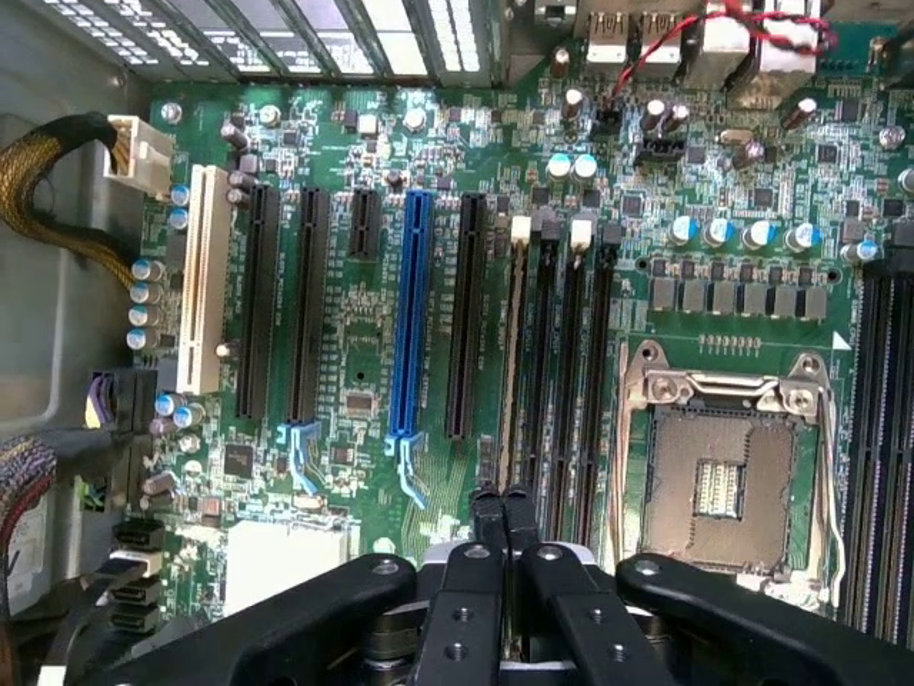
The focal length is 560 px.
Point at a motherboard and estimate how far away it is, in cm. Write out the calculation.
Position in the image: (414, 296)
Edge pixels: (134, 323), (860, 320)
Span in pixels = √((860 - 134)² + (323 - 320)²) = 726 px
True span ≈ 27.2 cm
Distance from the camera = focal length × true span / span in pixels = 560 × 27.2 / 726 = 21.0 cm
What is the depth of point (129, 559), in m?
0.22
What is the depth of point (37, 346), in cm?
19.5
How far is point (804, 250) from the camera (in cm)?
20.1
